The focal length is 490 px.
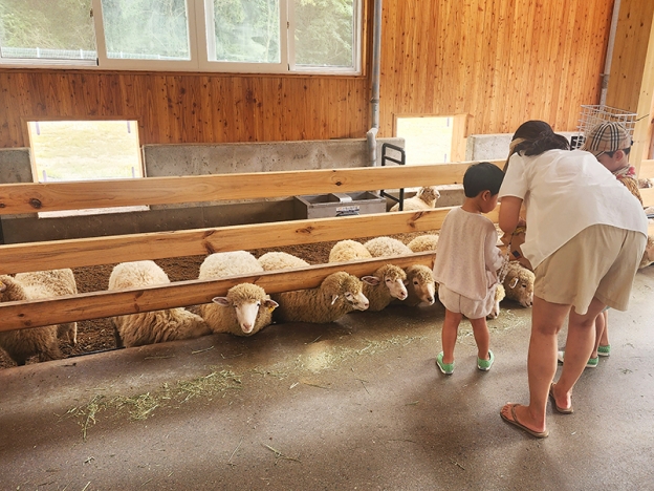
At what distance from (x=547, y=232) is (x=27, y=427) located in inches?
112

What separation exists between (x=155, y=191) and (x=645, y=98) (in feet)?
12.2

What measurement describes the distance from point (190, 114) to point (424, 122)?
6.68 metres

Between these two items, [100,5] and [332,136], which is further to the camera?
[332,136]

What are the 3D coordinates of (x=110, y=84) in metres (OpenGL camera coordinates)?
(-3.04, 2.26, -6.87)

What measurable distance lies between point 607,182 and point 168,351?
9.38 ft

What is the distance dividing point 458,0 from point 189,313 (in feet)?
24.5

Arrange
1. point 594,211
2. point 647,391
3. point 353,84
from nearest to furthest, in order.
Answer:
point 594,211 < point 647,391 < point 353,84

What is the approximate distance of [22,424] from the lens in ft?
8.72

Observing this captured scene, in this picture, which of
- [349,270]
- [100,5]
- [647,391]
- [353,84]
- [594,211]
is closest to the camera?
[594,211]

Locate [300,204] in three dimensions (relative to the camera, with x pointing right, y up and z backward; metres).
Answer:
(-0.39, 0.61, -7.16)

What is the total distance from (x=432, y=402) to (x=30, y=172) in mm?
6291

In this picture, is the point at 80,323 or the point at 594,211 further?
the point at 80,323

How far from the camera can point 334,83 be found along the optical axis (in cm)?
803

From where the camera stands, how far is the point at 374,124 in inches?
327

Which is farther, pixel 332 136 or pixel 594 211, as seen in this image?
pixel 332 136

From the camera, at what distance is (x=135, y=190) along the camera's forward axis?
3.30 m

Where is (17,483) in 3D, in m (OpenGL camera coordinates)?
(-1.43, -1.09, -2.25)

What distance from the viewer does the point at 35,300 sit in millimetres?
3172

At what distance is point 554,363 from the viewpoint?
2411mm

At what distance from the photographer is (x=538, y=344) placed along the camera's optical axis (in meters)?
2.41

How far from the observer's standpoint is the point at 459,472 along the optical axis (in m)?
2.34

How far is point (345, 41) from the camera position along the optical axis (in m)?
8.09
